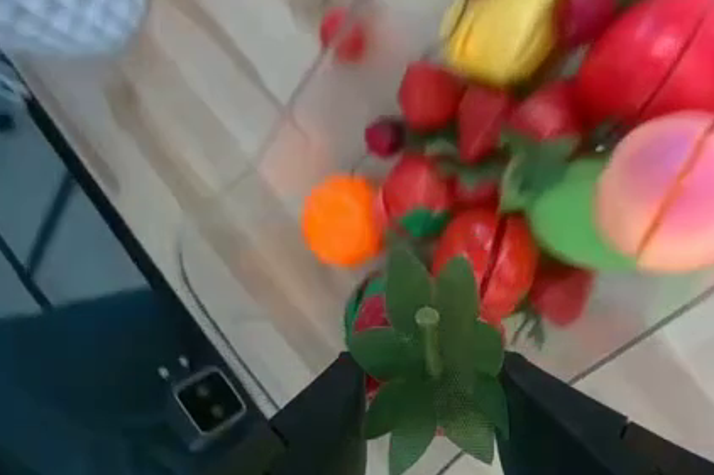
Query: Horizontally in the photo, is the path from the small red strawberry at x=417, y=196 to the white pot at x=22, y=16 to the right or to the left?
Result: Left.
Query: Would the small red strawberry at x=417, y=196 be too wide to fit between fingers spread 2 centimeters apart? Yes or no?
Result: Yes.
Query: In the wrist camera image, does the white pot at x=22, y=16 need to be moved right or left to be at the red berry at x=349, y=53?
Result: Right.
Query: In the image, should the red berry move up or down to reach the small red strawberry at x=417, y=196?
Result: Down.
